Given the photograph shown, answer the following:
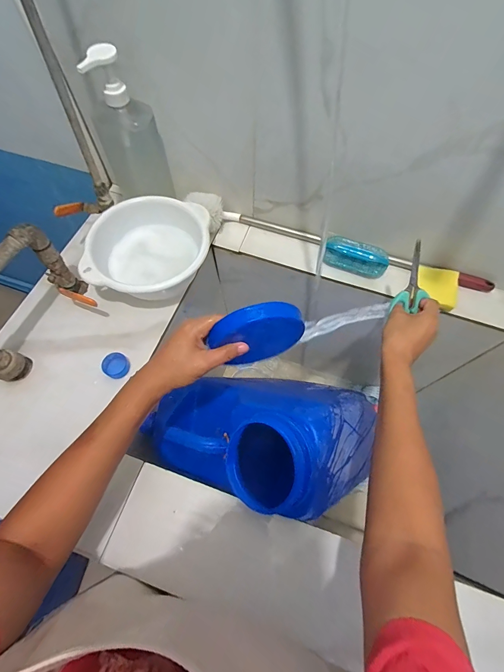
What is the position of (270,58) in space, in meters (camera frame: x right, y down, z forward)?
(0.025, -0.367, 0.437)

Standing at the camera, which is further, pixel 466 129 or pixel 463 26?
pixel 466 129

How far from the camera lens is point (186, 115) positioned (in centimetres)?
53.2

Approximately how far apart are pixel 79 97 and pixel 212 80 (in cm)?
26.6

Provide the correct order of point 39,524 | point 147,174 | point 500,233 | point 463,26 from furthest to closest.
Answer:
point 147,174 > point 500,233 > point 463,26 > point 39,524

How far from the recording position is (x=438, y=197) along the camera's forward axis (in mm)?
500

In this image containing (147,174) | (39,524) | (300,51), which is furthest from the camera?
(147,174)

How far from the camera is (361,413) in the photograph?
0.54 m

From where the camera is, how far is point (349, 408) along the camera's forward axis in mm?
522

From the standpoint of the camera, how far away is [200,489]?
465 millimetres

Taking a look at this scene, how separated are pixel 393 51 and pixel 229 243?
37.0 cm

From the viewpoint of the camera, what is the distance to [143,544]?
0.43 metres

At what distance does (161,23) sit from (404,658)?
0.70m

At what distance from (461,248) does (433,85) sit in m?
0.26

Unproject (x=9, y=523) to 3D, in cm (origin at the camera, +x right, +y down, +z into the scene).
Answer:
(-23.0, 17.8, 31.2)

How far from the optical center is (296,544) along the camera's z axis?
1.475 feet

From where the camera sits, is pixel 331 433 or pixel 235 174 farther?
pixel 235 174

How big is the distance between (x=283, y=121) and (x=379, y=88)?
0.14 metres

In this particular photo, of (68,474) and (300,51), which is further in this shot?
(300,51)

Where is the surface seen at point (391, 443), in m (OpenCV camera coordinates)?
(0.155, 0.120, 0.368)

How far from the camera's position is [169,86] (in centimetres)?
50.2

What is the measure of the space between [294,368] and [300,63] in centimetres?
69.6

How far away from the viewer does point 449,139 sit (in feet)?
1.43
